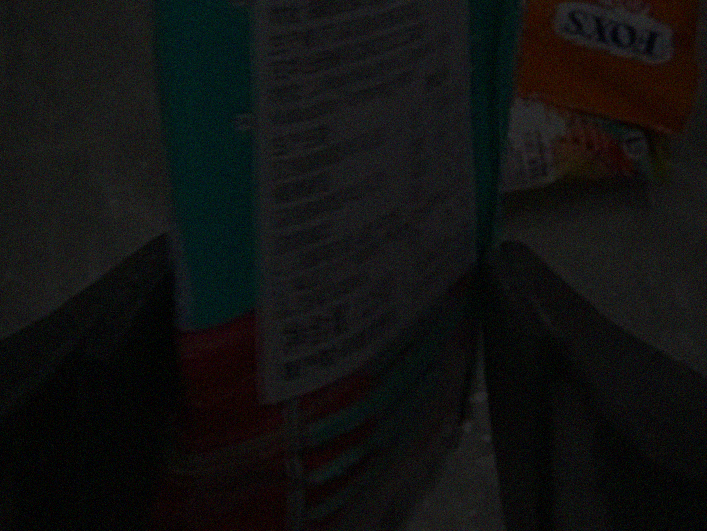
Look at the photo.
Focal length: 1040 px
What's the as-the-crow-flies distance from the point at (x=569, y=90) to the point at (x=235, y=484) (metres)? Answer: 0.279
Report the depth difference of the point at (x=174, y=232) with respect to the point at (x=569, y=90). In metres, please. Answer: -0.266
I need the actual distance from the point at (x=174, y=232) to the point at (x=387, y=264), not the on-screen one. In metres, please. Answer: 0.029
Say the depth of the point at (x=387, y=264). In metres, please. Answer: 0.125
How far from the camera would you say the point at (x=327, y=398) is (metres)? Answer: 0.127
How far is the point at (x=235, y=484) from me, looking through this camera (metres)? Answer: 0.126
